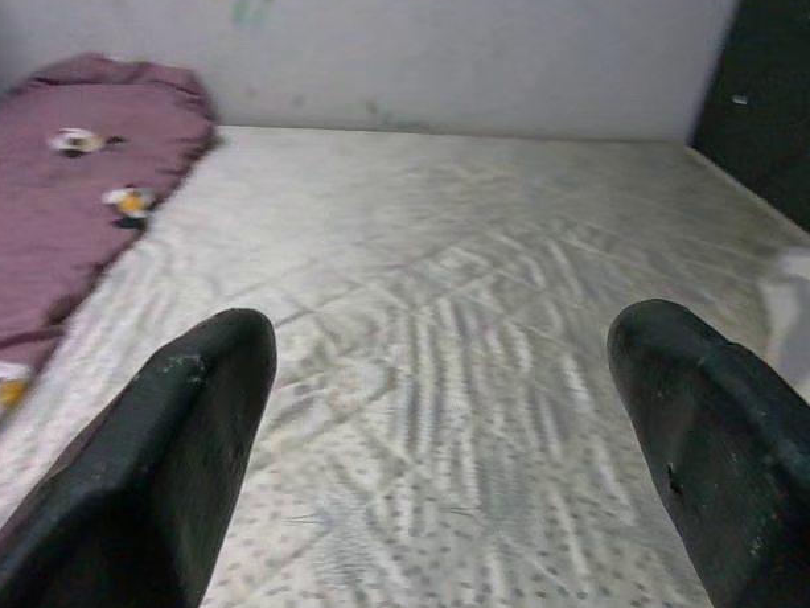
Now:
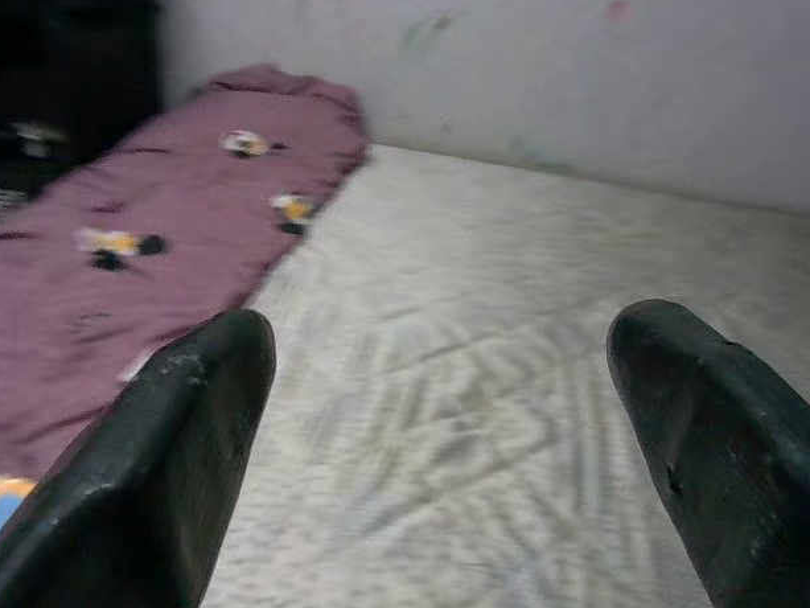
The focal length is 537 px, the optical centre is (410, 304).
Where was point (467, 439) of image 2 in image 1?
[308, 400]
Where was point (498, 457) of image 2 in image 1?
[336, 412]
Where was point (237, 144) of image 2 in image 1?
[66, 143]
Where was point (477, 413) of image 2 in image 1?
[320, 374]
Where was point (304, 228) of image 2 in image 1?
[144, 221]
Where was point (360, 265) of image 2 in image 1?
[204, 249]
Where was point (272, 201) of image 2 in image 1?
[105, 198]
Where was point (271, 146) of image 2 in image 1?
[106, 140]
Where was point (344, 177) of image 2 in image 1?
[190, 164]
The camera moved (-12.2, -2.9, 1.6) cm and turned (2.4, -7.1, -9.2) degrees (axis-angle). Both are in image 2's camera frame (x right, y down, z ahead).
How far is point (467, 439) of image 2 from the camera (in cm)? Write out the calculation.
Match in image 1: (308, 400)
Lens distortion: small
Corrected for the turn = (308, 400) rotated by (-2.4, 7.1, 9.2) degrees = (359, 409)
Disparity in x = 359 - 467 = -108 px
Pixels from centre = 359 - 410 = -51 px
Depth = (focal length * move right - pixels from centre * move ahead) / disparity = (537 * (-12.2) - (-51) * 1.6) / (-108) = (-6551.4 - (-81.6)) / (-108) = -6469.8 / (-108) = 59.9 cm
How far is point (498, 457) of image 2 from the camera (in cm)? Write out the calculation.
Match in image 1: (336, 412)
Lens distortion: small
Corrected for the turn = (336, 412) rotated by (-2.4, 7.1, 9.2) degrees = (384, 426)
Disparity in x = 384 - 498 = -114 px
Pixels from centre = 384 - 410 = -26 px
Depth = (focal length * move right - pixels from centre * move ahead) / disparity = (537 * (-12.2) - (-26) * 1.6) / (-114) = (-6551.4 - (-41.6)) / (-114) = -6509.8 / (-114) = 57.1 cm
